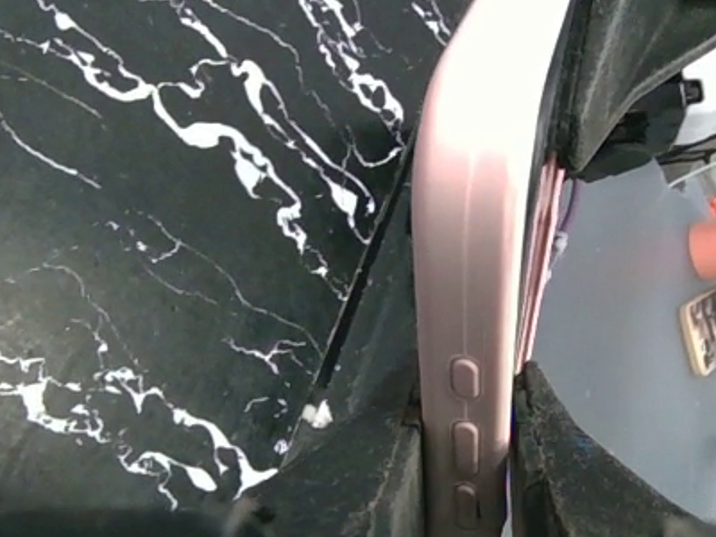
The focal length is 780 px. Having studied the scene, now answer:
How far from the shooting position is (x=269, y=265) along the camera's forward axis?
373 millimetres

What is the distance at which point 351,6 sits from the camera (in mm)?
459

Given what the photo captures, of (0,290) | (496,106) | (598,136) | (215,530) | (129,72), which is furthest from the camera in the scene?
(129,72)

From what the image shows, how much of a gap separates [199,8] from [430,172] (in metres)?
0.33

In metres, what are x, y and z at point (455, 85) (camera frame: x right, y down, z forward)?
(0.010, -0.019, 0.079)

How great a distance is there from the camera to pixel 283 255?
1.246 feet

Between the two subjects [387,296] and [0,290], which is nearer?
[0,290]

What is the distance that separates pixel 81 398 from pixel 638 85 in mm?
229

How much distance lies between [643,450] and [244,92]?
0.43 meters

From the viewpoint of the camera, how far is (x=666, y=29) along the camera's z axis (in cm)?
15.8

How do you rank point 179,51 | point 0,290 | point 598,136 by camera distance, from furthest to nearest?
point 179,51
point 0,290
point 598,136

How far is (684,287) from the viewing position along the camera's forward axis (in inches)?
29.41

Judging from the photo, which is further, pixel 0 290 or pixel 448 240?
pixel 0 290

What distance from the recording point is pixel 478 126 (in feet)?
0.25

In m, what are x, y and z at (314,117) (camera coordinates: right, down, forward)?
(-0.021, -0.079, 0.416)

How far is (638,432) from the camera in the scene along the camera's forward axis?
60.5 cm

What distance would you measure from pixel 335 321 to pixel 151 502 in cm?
12.7

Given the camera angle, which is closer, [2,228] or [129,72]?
[2,228]

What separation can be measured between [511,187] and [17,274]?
0.824 feet

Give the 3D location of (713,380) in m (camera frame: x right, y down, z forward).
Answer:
(0.366, 0.116, 0.752)

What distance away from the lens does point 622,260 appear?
0.65 metres

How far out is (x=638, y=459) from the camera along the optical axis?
1.953 feet

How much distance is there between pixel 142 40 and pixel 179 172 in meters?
0.06
